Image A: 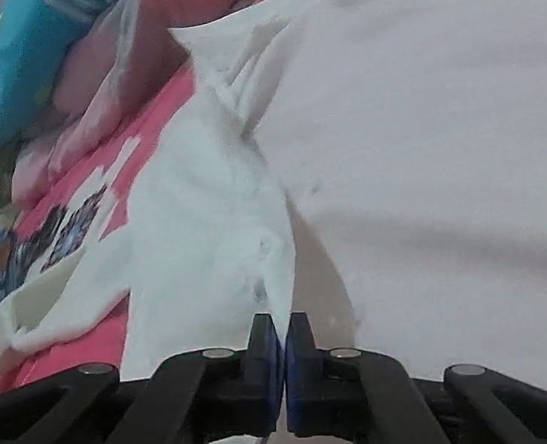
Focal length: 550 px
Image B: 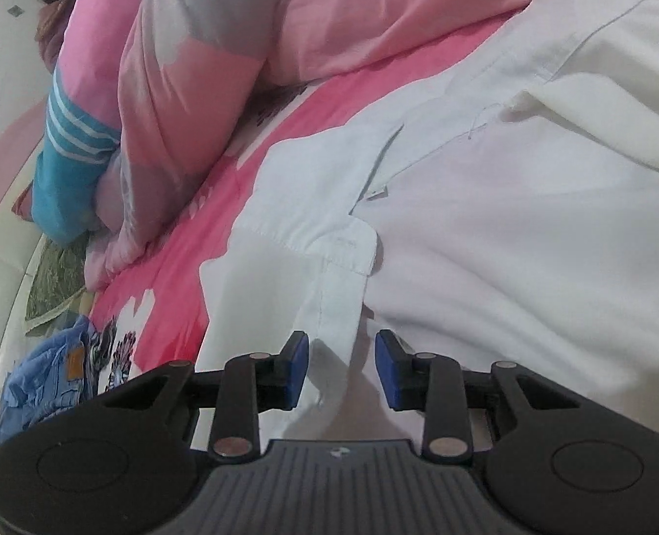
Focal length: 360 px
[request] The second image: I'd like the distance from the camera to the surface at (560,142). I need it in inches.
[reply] 4.6 inches
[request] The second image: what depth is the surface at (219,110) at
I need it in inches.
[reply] 13.6 inches
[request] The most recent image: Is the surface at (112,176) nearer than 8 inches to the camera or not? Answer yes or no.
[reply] no
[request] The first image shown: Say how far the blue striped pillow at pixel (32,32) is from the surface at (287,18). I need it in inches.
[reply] 17.0 inches
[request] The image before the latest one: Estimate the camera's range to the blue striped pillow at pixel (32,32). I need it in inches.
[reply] 26.6 inches
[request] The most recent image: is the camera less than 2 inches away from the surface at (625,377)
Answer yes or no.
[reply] no
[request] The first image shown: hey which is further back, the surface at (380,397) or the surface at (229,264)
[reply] the surface at (229,264)
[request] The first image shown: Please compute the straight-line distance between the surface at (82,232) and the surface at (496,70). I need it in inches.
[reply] 18.8 inches
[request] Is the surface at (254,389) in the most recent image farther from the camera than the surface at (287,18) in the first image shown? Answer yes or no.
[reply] no
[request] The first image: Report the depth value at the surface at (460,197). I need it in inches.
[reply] 6.8 inches
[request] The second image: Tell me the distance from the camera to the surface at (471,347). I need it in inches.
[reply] 4.8 inches
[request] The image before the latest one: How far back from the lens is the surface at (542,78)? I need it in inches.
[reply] 6.8 inches
